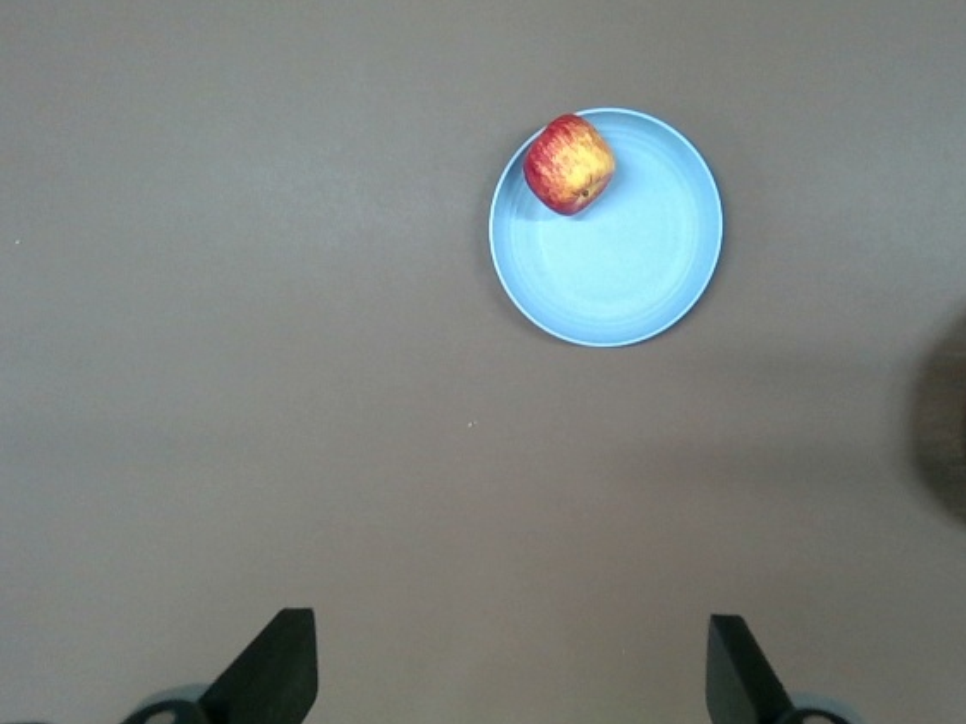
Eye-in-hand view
(1) How far to the left or right of where the gripper is pointing is the apple seen at <570, 163>, in millimetres?
Solution: right by 22 millimetres
(2) How far forward along the gripper's pointing direction does the apple seen at <570, 163> sit relative to the gripper's fingertips, in millimetres?
Solution: 369 millimetres
(3) vertical offset, wrist-cam image, gripper line to the apple seen at <570, 163>
Measure in millimetres.
Solution: up by 215 millimetres
